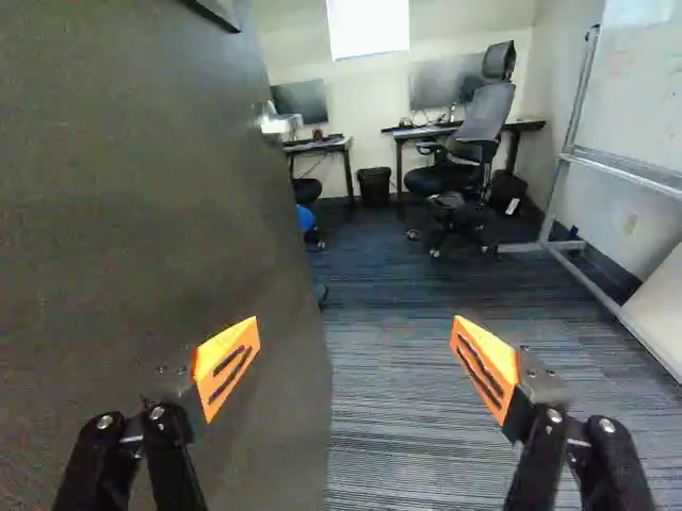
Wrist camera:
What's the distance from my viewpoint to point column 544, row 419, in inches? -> Approx. 3.9 inches.
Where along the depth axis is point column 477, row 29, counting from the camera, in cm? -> Approx. 215.9 centimeters.
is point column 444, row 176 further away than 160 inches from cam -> No.
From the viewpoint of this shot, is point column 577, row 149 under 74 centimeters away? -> No.
